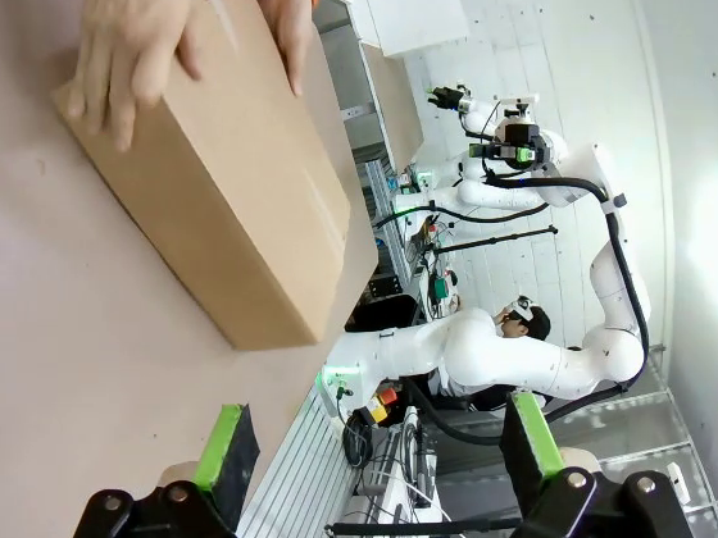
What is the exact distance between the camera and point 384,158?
1.95m

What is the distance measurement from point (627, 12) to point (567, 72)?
67.3 cm

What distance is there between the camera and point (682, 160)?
257.9 centimetres

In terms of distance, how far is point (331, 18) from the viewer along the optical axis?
275.9 cm

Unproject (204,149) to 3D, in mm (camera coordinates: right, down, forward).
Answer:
(-118, -93, 335)

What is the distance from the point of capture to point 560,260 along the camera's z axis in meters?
3.28

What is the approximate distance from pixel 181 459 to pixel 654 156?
353.6 cm

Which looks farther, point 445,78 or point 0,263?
point 445,78

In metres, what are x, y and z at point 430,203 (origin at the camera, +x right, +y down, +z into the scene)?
(0.310, -0.288, 1.988)

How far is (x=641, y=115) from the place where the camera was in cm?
276.9

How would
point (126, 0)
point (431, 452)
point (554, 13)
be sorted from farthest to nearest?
point (554, 13), point (431, 452), point (126, 0)

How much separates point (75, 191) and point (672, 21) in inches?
126.04

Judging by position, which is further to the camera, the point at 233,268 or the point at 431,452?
the point at 431,452

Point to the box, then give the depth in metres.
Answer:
(231, 197), 0.364 metres

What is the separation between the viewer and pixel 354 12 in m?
1.73

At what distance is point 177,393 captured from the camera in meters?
0.41

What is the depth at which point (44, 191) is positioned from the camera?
0.970 ft

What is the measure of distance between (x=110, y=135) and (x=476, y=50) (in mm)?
3118
